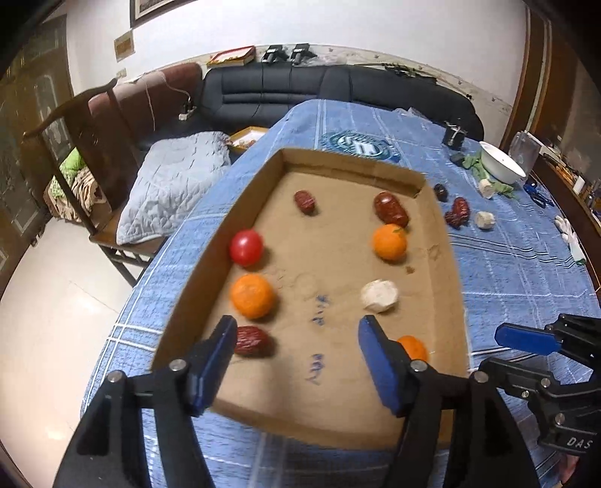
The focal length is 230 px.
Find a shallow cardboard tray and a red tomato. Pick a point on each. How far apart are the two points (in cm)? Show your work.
Shallow cardboard tray: at (318, 263), depth ≈ 20.7 cm
Red tomato: at (245, 246), depth ≈ 18.7 cm
Offset in the image plane ≈ 6.4 cm
Depth offset = 20.7 - 18.7 = 2.0 cm
Total distance = √(offset in the image plane² + depth offset²) = √(6.4² + 2.0²) = 6.7 cm
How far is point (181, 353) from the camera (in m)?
0.140
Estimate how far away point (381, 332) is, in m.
0.097
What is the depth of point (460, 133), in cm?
40.7
